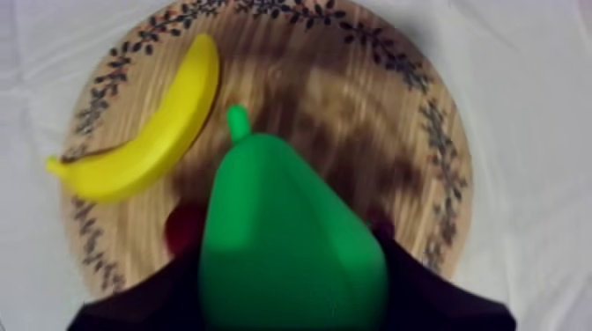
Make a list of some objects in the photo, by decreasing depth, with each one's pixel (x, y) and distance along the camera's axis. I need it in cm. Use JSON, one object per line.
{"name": "round wooden board", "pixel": [332, 79], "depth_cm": 22.5}
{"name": "red toy fruit", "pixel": [184, 225], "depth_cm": 19.1}
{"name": "yellow toy banana", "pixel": [127, 170], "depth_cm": 18.8}

